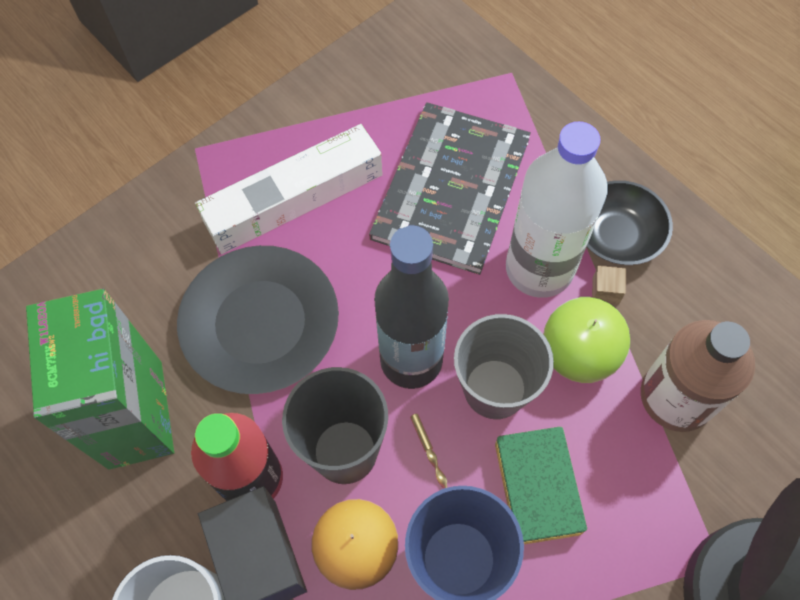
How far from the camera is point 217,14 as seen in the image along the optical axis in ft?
6.775

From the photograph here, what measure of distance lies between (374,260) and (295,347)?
0.121 metres

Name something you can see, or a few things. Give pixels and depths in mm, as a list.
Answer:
- bowl (630, 224): 854 mm
- bottle (698, 374): 675 mm

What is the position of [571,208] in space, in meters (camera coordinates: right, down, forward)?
(0.139, -0.074, 0.680)

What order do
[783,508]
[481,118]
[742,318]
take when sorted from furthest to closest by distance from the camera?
[481,118], [742,318], [783,508]

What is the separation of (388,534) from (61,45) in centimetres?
183.9

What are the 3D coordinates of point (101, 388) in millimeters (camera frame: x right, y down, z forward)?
(-219, 65, 618)

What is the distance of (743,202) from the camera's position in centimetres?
188.7

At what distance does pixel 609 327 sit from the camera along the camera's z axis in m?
0.737

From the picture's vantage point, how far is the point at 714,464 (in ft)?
2.482

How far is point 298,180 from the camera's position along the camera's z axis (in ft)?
2.746

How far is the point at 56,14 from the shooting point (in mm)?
2139

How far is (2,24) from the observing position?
2.128 metres

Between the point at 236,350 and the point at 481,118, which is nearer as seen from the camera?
the point at 236,350

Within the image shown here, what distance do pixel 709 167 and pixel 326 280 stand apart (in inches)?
54.46

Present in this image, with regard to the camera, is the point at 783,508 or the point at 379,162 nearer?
the point at 783,508

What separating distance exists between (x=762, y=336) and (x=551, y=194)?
11.25 inches

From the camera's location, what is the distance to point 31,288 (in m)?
0.837
